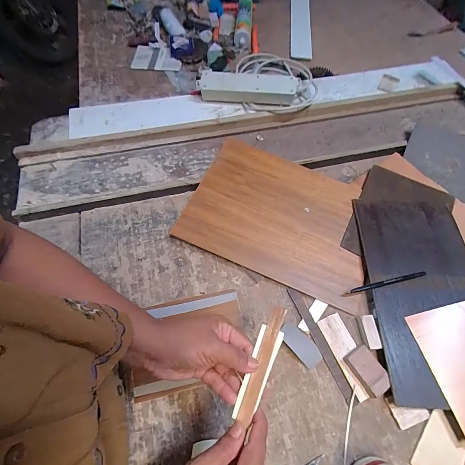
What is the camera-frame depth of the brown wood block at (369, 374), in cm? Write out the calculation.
Opposite edges: (352, 350), (384, 393)
Real size across the view ≈ 8.1 cm
Size in pixels = √((384 − 352)² + (393 − 350)²) = 54 px
Focal length ≈ 280 px
Distance = focal length × real size ÷ size in pixels = 280 × 8.1 ÷ 54 = 42.0 cm
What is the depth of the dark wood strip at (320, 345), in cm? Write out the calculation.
Opposite edges: (289, 288), (349, 400)
Real size across the view ≈ 20.5 cm
Size in pixels = √((349 − 289)² + (400 − 288)²) = 127 px
Distance = focal length × real size ÷ size in pixels = 280 × 20.5 ÷ 127 = 45.2 cm
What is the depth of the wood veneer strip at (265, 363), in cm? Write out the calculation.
Opposite edges: (281, 308), (239, 422)
Real size across the view ≈ 13.4 cm
Size in pixels = √((281 − 239)² + (422 − 308)²) = 121 px
Distance = focal length × real size ÷ size in pixels = 280 × 13.4 ÷ 121 = 31.0 cm
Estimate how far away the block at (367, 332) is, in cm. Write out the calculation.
Opposite edges: (363, 315), (375, 350)
Real size across the view ≈ 6.0 cm
Size in pixels = √((375 − 363)² + (350 − 315)²) = 37 px
Distance = focal length × real size ÷ size in pixels = 280 × 6.0 ÷ 37 = 45.4 cm
